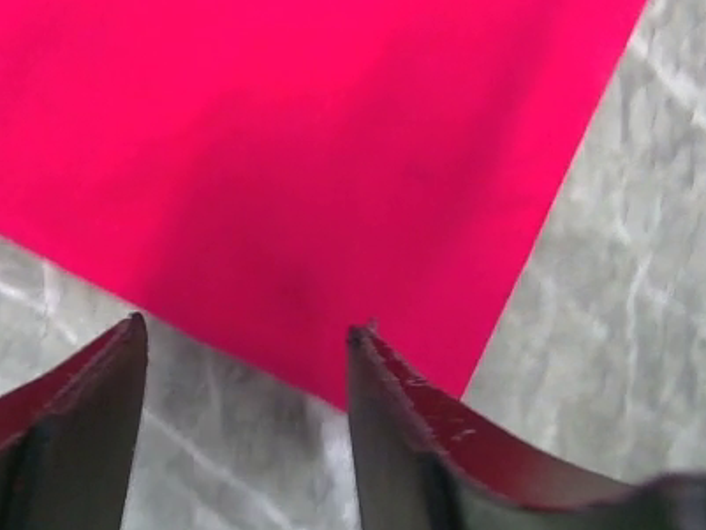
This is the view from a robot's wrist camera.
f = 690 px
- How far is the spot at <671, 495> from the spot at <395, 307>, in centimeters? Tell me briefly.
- The real-world distance between the spot at <671, 495> and the spot at <395, 307> is approximately 16 centimeters.
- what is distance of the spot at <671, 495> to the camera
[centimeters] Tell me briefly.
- The estimated depth of the spot at <671, 495> from the camera is 4 centimeters.
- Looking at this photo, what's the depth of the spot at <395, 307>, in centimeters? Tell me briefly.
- The range from the camera to the spot at <395, 307> is 20 centimeters.
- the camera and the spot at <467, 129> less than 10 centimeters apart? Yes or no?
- no
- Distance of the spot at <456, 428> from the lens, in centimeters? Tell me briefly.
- Relative to the camera, the spot at <456, 428> sits at a depth of 9 centimeters.
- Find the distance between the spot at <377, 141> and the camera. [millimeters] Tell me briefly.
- Along the camera's viewing axis, the spot at <377, 141> is 197 millimeters out.
